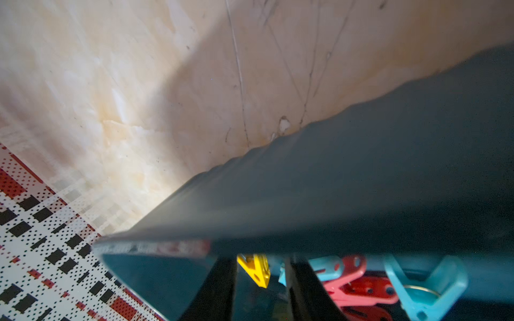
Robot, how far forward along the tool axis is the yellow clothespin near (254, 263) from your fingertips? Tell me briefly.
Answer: Roughly 3.5 cm.
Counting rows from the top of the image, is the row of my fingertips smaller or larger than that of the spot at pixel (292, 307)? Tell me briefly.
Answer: The row number is smaller for the fingertips.
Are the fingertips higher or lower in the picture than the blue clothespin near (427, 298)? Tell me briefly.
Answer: In the picture, the fingertips appear higher than the blue clothespin near (427, 298).
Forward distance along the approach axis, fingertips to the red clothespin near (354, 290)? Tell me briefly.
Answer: Approximately 0.8 cm.
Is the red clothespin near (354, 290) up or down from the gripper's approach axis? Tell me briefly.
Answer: Move the gripper down.
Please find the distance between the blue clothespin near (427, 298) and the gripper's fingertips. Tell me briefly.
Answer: Around 9.1 cm to the blue clothespin near (427, 298).
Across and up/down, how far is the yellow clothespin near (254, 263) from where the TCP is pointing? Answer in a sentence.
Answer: Move the gripper 0.4 cm to the left and 5.2 cm down.
